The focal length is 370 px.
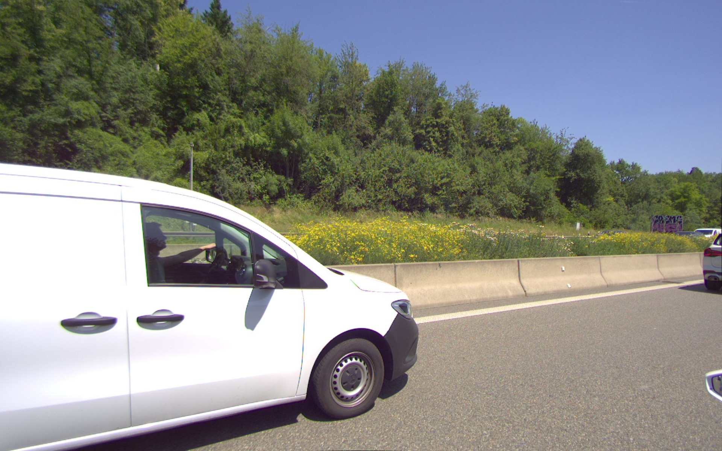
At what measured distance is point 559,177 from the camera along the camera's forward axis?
212 feet

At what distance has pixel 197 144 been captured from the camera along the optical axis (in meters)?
30.7

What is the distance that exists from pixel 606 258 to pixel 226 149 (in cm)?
2871

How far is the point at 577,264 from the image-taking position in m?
9.87

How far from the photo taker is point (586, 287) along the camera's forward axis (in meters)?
9.50

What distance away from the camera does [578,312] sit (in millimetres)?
6768

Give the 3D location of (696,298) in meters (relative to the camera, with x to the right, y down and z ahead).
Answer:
(7.67, 1.55, 8.52)

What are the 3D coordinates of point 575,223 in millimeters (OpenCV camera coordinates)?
(30345, -672, 52937)

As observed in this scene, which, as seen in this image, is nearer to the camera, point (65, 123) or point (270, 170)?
point (65, 123)

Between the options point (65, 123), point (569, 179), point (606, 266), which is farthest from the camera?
point (569, 179)

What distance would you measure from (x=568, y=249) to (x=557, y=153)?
5743 cm

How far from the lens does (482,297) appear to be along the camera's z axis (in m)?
7.75

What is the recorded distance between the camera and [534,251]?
32.7ft

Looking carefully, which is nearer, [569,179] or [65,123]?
[65,123]

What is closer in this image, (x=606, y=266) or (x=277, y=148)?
(x=606, y=266)

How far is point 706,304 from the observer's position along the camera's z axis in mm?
7534

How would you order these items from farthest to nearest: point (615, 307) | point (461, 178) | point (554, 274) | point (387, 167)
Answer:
point (461, 178), point (387, 167), point (554, 274), point (615, 307)

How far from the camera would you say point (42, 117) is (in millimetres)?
25627

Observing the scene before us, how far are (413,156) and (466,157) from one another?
8864 millimetres

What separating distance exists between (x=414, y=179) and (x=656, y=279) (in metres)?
28.9

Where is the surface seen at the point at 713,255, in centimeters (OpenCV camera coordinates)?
(852, 65, 902)

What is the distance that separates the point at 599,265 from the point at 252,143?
97.3 feet

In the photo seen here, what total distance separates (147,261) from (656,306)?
8.99 meters
